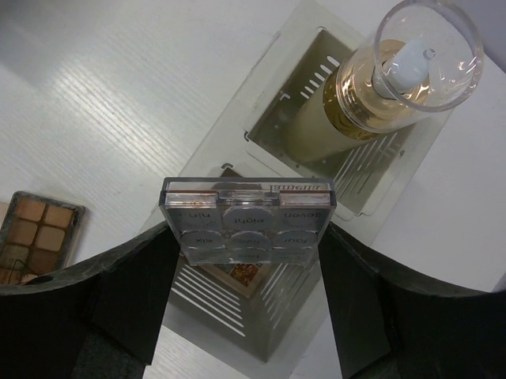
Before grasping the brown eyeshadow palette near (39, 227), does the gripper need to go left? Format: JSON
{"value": true}
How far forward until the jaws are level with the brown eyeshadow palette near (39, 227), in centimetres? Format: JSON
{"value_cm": 5.7}
